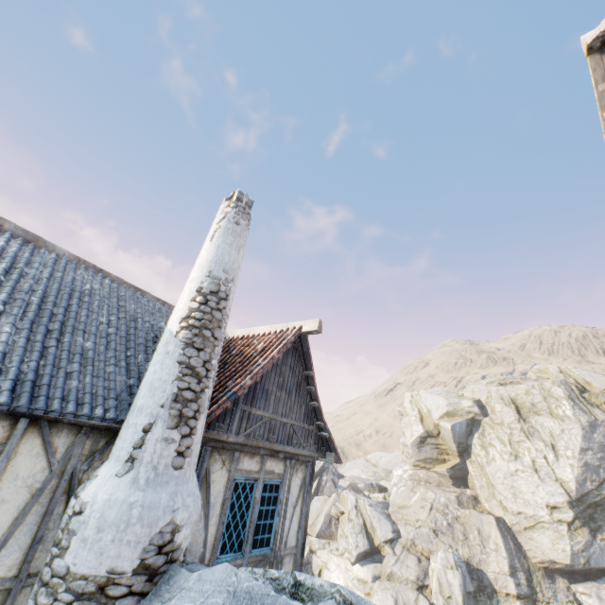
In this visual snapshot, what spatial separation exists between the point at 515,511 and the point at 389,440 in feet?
111

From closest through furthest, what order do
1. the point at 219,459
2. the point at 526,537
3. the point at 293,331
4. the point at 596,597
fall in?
the point at 219,459
the point at 293,331
the point at 596,597
the point at 526,537

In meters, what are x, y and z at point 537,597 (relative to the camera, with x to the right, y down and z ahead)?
(16.05, 20.19, 20.67)

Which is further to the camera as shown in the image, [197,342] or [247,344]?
[247,344]

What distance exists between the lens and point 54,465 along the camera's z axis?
13.9 ft

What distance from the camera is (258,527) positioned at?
6.27m

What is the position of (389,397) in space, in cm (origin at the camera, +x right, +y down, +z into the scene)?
(2253, 2448, 7794)

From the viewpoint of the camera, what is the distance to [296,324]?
793cm

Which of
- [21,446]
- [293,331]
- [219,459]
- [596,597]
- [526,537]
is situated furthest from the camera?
[526,537]

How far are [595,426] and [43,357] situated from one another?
3558 cm

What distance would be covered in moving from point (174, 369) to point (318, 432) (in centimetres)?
486

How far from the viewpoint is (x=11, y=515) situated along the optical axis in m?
3.86

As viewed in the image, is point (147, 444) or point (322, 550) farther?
point (322, 550)

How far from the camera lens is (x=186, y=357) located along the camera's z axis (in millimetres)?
4895

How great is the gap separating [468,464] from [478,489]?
86.8 inches

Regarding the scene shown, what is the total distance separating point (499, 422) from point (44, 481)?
1373 inches

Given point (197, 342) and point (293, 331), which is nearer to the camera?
point (197, 342)

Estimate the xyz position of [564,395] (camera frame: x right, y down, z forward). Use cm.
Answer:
(2336, 829, 2694)

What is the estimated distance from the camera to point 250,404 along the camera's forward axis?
636cm

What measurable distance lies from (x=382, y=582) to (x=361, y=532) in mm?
3578

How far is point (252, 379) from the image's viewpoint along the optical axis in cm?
609

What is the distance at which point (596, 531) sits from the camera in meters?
21.7

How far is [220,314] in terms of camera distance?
553 centimetres
